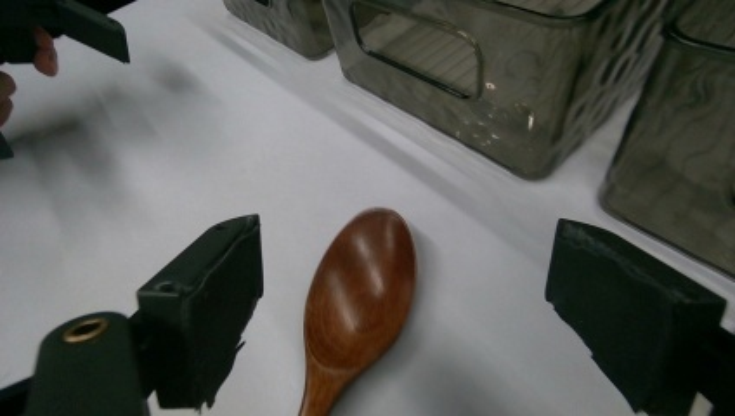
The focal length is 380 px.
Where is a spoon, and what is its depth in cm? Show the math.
Pixel: (361, 292)
Edge pixels: (306, 299), (398, 330)
Apparent size = √((398 - 306)² + (330 - 299)²) = 97 px
Real size ≈ 3.8 cm
Depth = focal length × real size / apparent size = 380 × 3.8 / 97 = 14.9 cm
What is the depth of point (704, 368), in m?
0.061
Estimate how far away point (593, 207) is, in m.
0.158
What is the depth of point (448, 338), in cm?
13.9
